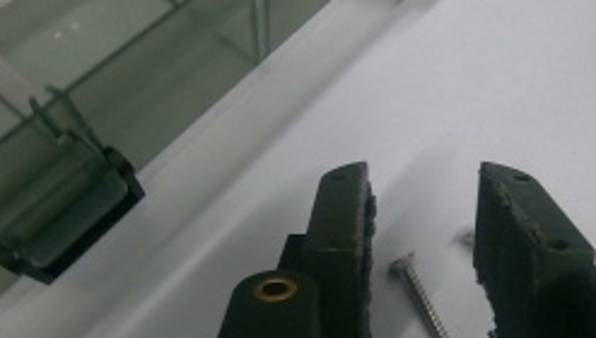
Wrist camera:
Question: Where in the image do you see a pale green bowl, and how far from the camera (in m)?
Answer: Not in view.

